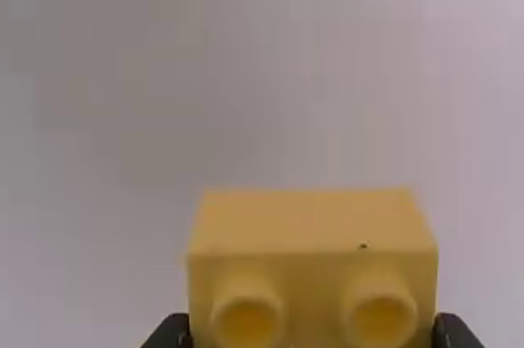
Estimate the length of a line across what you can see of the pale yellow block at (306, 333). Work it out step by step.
Actual size ≈ 3.0 cm
Endpoints: (194, 334), (430, 332)
Apparent size = √((430 - 194)² + (334 - 332)²) = 236 px
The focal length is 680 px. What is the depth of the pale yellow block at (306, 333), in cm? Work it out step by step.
Distance = focal length · actual size / apparent size = 680 · 3.0 / 236 = 8.6 cm
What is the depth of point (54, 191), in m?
0.174
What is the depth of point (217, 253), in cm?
8.3
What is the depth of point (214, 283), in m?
0.084
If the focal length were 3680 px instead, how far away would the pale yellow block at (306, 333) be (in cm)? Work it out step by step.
Distance = focal length · actual size / apparent size = 3680 · 3.0 / 236 = 46.8 cm
